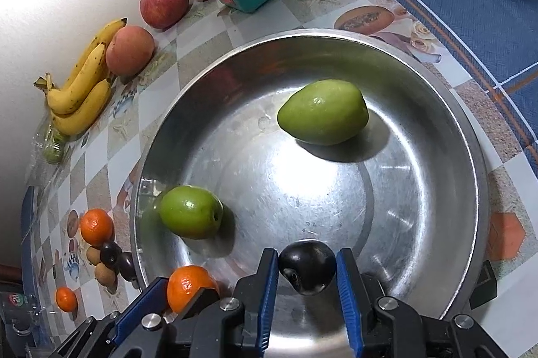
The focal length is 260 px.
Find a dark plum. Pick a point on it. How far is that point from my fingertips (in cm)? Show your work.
Where the fingertips would meet: at (306, 260), depth ≈ 12.9 cm
Dark plum: at (308, 273), depth ≈ 11.6 cm
Ahead = object depth - fingertip depth = 11.6 - 12.9 = -1.3 cm
Right of the fingertips ≈ 0.1 cm
Down from the fingertips ≈ 0.2 cm
Total distance = √(ahead² + right² + down²) = √((-1.3)² + 0.1² + 0.2²) = 1.3 cm
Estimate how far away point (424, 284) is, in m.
0.12
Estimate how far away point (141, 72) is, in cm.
26.9
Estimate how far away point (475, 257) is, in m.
0.10
